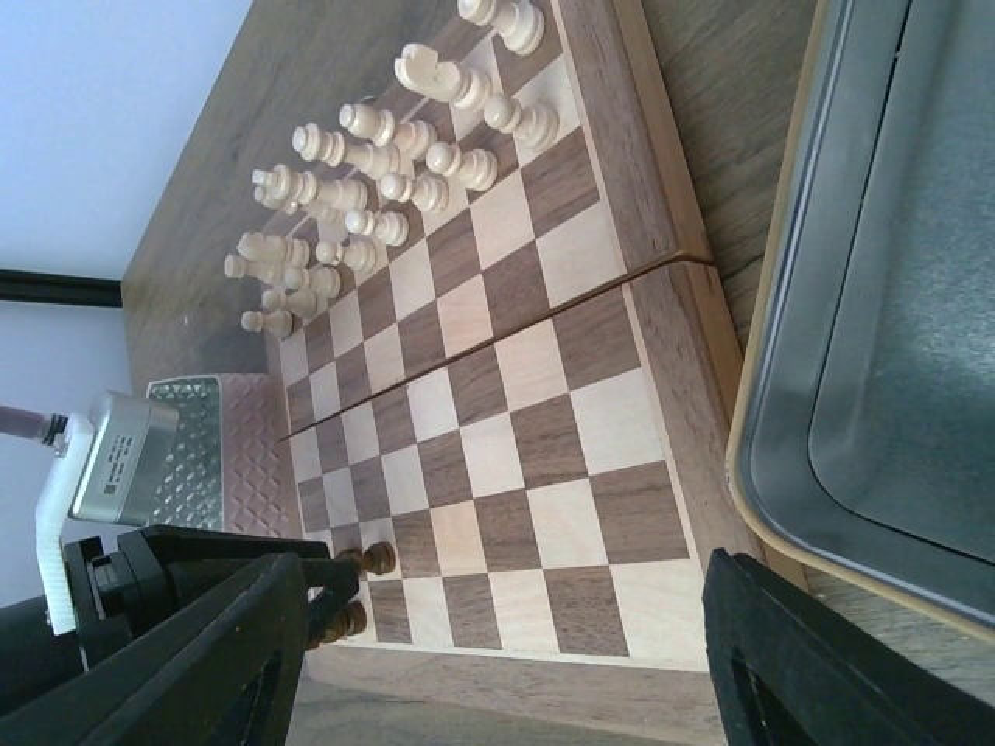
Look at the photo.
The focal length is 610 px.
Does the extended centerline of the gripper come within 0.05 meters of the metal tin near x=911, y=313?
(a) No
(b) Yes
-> a
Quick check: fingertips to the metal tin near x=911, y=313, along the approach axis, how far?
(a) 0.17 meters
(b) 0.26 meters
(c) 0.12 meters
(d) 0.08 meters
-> d
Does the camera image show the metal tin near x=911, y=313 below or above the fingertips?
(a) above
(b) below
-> a
